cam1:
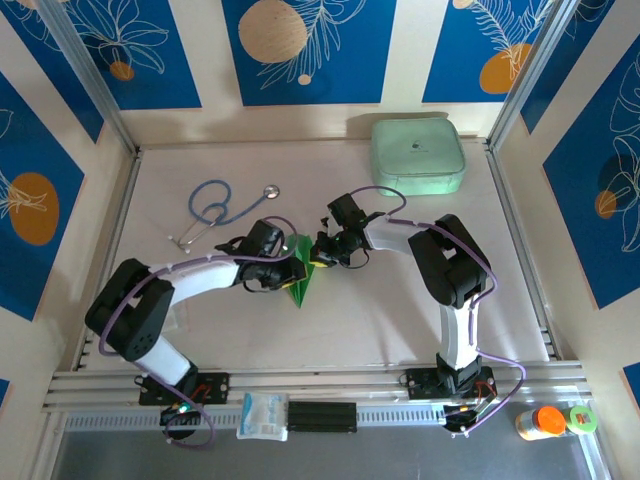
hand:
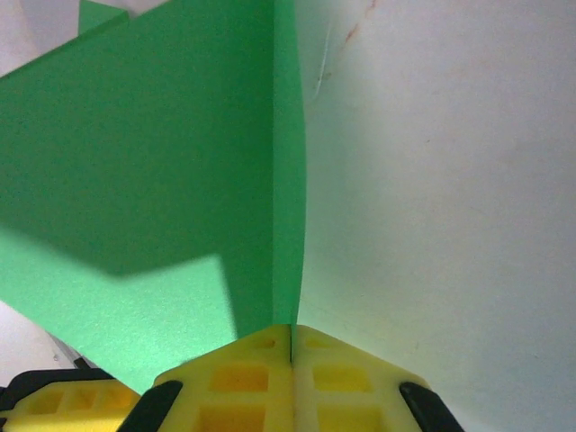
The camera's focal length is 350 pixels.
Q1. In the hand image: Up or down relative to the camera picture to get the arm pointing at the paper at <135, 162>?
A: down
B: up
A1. B

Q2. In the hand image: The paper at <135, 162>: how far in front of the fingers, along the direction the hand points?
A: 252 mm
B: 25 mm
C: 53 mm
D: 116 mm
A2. B

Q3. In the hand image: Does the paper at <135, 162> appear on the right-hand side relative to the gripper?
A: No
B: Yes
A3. A

